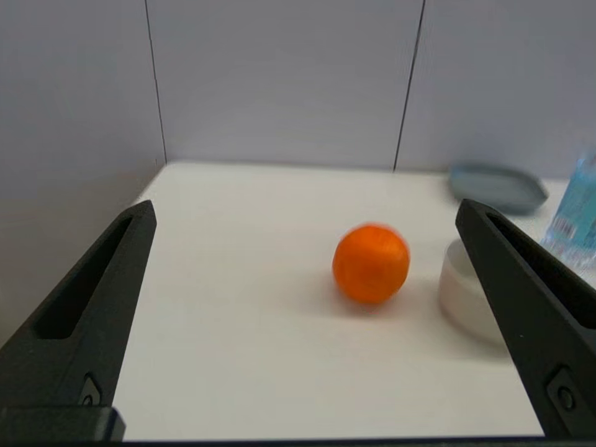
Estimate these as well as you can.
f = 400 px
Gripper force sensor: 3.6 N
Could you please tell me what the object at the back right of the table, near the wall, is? It looks like a shallow grey-blue dish or tray.
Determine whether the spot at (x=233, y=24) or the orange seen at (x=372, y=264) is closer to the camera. the orange seen at (x=372, y=264)
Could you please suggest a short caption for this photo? Tabletop items seen between gripper fingers
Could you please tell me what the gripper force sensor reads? 3.6 N
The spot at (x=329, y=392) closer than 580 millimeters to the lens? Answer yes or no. yes
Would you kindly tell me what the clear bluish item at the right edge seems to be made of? Clear plastic, it seems
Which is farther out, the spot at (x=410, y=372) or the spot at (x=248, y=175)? the spot at (x=248, y=175)
